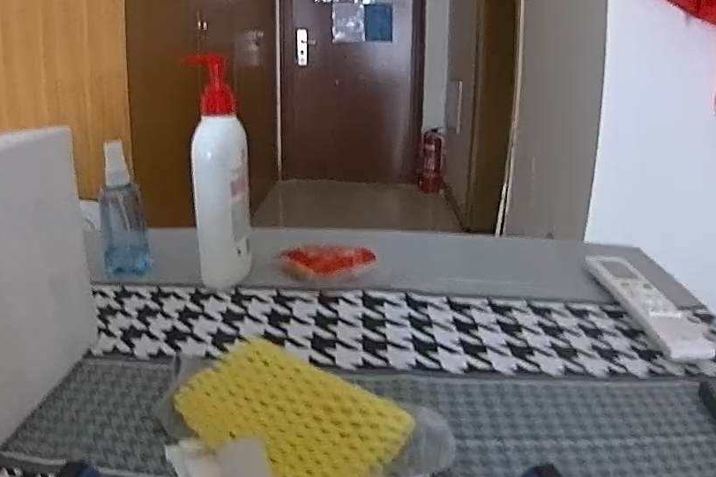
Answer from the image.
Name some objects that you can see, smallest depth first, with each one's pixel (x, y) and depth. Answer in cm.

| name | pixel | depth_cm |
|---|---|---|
| white pump bottle | [219, 149] | 41.3 |
| red snack packet | [317, 262] | 47.0 |
| red fire extinguisher | [431, 168] | 360.8 |

